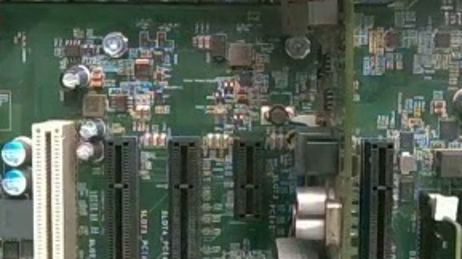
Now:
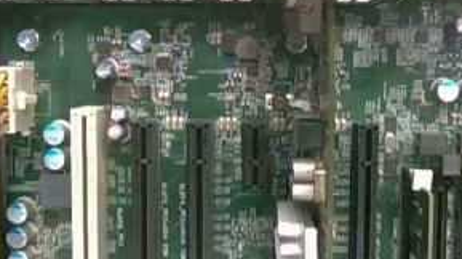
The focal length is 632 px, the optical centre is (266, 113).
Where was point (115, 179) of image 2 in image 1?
[87, 206]
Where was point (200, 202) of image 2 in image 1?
[185, 232]
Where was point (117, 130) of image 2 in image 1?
[88, 149]
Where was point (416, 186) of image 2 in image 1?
[438, 215]
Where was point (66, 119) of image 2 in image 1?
[28, 135]
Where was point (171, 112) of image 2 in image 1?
[152, 128]
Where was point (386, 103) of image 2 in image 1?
[401, 117]
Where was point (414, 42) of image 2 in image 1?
[434, 46]
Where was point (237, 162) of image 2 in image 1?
[228, 185]
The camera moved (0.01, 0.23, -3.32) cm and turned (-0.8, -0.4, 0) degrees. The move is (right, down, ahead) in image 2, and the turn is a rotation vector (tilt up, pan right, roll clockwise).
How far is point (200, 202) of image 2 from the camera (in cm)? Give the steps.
In image 1: (185, 232)
Lens distortion: small
Corrected for the turn = (185, 232) rotated by (0.8, 0.4, 0) degrees = (190, 223)
Shift in y = 223 - 202 = 21 px
Pixels from centre = 223 - 113 = 110 px
Depth = (focal length * move down - pixels from centre * move ahead) / shift = (632 * 0.23 - 110 * (-3.32)) / 21 = (145.36 - (-365.2)) / 21 = 510.56 / 21 = 24.3 cm
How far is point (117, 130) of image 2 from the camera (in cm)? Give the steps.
In image 1: (88, 149)
Lens distortion: small
Corrected for the turn = (88, 149) rotated by (0.8, 0.4, 0) degrees = (93, 140)
Shift in x = 93 - 117 = -24 px
Pixels from centre = 93 - 266 = -173 px
Depth = (focal length * move right - pixels from centre * move ahead) / shift = (632 * 0.01 - (-173) * (-3.32)) / (-24) = (6.32 - 574.36) / (-24) = -568.04 / (-24) = 23.7 cm
